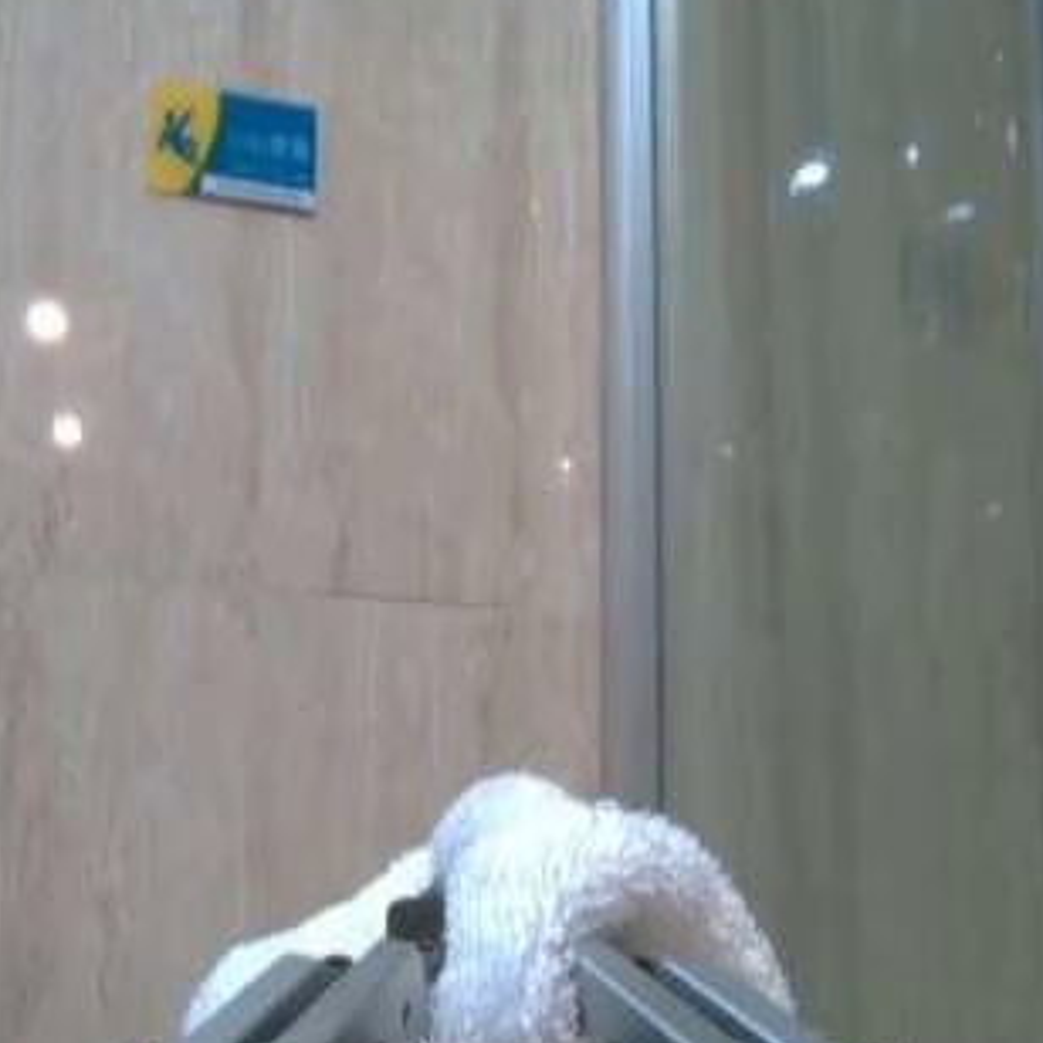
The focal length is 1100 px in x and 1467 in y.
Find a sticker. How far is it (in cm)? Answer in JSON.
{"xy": [221, 143], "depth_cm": 77.6}
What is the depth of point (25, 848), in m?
0.698
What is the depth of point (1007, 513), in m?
0.497
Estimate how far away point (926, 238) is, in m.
0.564
